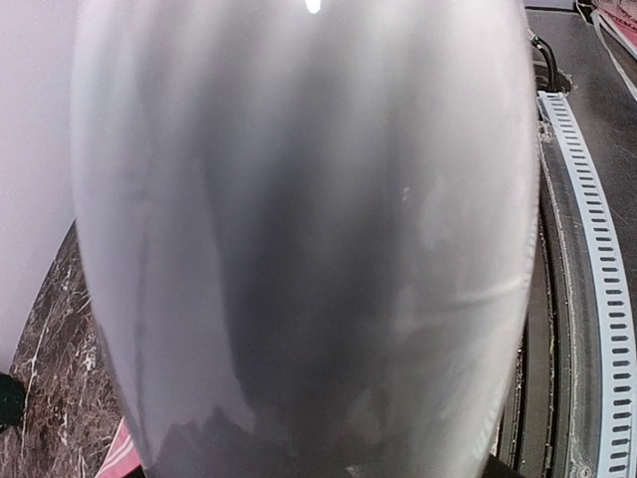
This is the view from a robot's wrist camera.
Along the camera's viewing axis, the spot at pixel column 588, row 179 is 279 mm out.
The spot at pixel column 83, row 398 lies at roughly 335 mm from the camera.
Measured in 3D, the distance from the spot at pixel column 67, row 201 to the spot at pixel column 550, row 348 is 790 mm.
